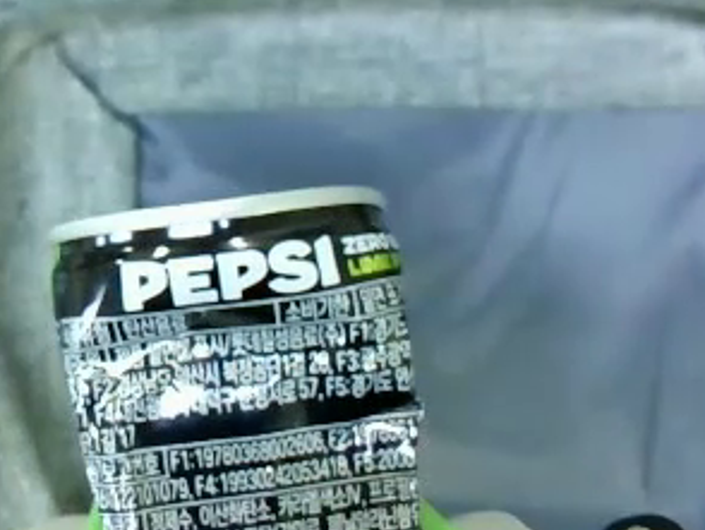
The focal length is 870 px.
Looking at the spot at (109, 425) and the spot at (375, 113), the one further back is the spot at (375, 113).
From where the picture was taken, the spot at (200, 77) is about 27.3 cm away.
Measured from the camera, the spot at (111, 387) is 10.4 cm away.
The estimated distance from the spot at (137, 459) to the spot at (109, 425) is 0.5 cm.
